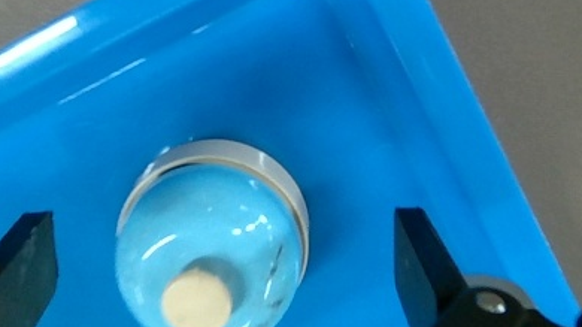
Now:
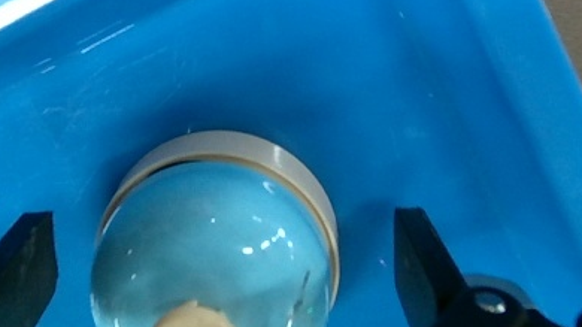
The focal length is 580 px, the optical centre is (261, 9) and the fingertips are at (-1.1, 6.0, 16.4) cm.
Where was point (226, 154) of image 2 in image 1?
[220, 158]
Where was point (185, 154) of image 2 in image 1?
[188, 158]
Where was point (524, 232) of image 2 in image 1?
[443, 204]
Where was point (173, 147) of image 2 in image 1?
[179, 152]
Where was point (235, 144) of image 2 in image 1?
[227, 150]
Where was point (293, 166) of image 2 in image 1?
[272, 166]
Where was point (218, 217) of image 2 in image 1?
[214, 207]
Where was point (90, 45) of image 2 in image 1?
[105, 78]
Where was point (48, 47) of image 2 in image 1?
[70, 81]
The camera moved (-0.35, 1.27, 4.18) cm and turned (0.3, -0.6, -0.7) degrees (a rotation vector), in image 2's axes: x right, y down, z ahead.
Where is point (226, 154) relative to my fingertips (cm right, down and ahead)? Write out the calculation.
Same point in image 1: (220, 158)
Lens distortion: small
Corrected for the turn = (220, 158) rotated by (-0.3, 0.6, 0.7) degrees = (224, 161)
Shift in y = 161 − 154 = 7 px, too small to triangulate
Depth ≈ 14.5 cm
Right of the camera = (x − centre x) × depth / focal length = (226 − 261) × 14.5 / 580 = -0.9 cm
Down from the camera = (y − centre y) × depth / focal length = (154 − 9) × 14.5 / 580 = 3.6 cm
Offset = (right, down, depth) − fingertips = (-0.9, 3.6, 14.5) − (-1.1, 6.0, 16.4) = (0.2, -2.4, -1.9) cm
Would closing now pinch that exact spot? no
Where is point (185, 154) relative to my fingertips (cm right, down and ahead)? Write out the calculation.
Same point in image 1: (188, 158)
Lens distortion: small
Corrected for the turn = (188, 158) rotated by (-0.3, 0.6, 0.7) degrees = (192, 160)
Shift in x = 192 − 185 = 7 px, too small to triangulate
Depth ≈ 14.8 cm
Right of the camera = (x − centre x) × depth / focal length = (185 − 261) × 14.8 / 580 = -1.9 cm
Down from the camera = (y − centre y) × depth / focal length = (154 − 9) × 14.8 / 580 = 3.7 cm
Offset = (right, down, depth) − fingertips = (-1.9, 3.7, 14.8) − (-1.1, 6.0, 16.4) = (-0.8, -2.3, -1.6) cm
Would closing now pinch that exact spot? no
